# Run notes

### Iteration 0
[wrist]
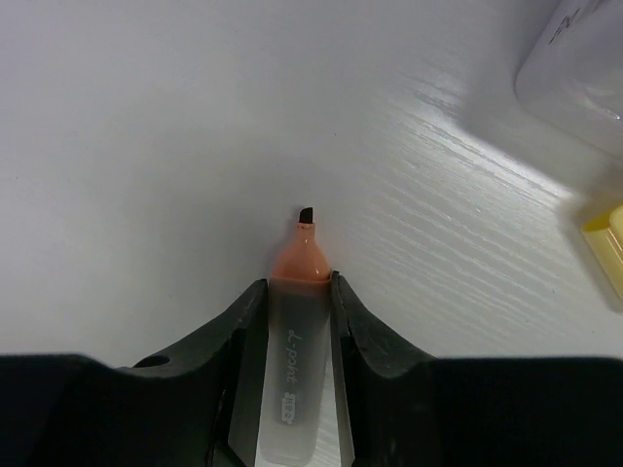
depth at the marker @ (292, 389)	14.8 centimetres

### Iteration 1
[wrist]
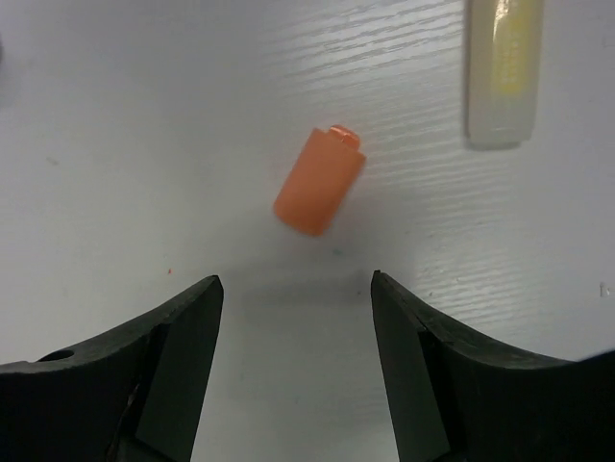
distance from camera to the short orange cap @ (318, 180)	15.5 centimetres
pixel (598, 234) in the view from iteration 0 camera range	12.8 centimetres
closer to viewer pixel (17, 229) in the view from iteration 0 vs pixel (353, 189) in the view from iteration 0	pixel (353, 189) in the view from iteration 0
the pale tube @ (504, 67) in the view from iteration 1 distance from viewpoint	14.0 centimetres
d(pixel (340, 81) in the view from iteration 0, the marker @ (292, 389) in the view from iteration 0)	11.6 centimetres
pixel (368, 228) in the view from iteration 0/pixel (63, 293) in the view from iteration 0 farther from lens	pixel (63, 293) in the view from iteration 0
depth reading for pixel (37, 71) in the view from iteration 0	15.0 centimetres
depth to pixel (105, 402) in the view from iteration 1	6.6 centimetres
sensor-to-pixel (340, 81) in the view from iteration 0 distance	13.5 centimetres
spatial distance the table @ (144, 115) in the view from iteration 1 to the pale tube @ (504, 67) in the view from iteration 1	14.9 centimetres
